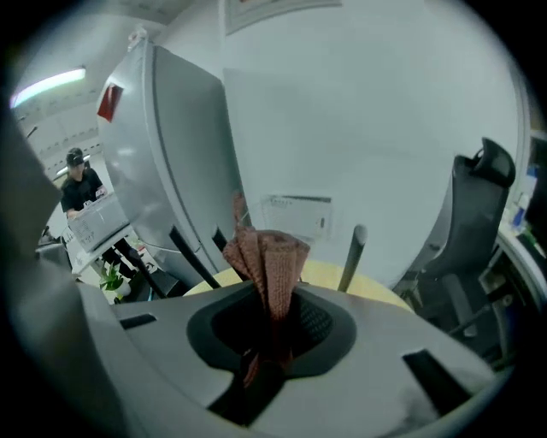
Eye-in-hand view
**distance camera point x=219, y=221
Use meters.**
0.635m

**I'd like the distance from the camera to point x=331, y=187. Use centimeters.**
45.4cm

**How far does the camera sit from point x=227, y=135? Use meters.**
0.686m

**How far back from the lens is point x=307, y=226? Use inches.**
21.5in

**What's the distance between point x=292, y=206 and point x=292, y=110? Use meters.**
0.363m

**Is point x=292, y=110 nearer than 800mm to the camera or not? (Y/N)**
Y

